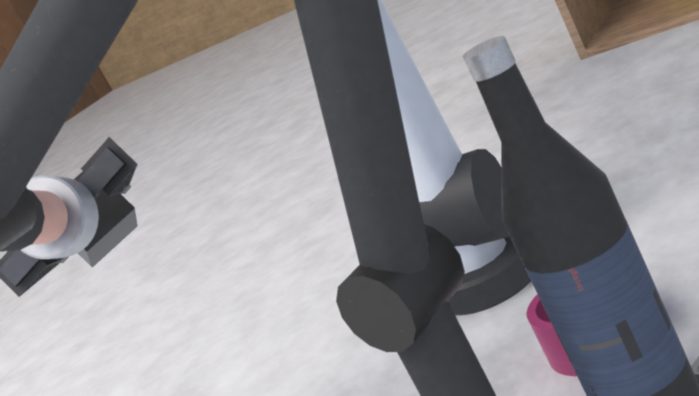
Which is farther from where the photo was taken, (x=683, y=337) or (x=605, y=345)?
(x=683, y=337)

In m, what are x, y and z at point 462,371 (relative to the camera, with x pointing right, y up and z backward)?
(0.076, -0.116, -0.690)

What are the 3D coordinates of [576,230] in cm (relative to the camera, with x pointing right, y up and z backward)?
(14.7, -2.1, -66.7)

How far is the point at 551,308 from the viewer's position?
2.320ft

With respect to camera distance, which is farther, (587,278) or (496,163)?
(496,163)

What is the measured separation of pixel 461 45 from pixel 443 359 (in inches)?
61.65

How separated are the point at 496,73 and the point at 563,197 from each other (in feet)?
0.299

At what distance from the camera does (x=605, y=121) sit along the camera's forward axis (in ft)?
4.431

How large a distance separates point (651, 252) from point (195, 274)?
0.828 metres

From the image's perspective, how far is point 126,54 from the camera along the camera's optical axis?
15.930 feet

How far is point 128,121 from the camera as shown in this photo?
12.019ft

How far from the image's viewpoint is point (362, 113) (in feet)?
1.982

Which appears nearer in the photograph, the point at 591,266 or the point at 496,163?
the point at 591,266

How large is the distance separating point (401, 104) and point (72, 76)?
1.438 feet

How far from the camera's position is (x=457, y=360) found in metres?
0.688

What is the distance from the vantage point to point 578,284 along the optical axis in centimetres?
68.1

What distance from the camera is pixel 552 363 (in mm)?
862
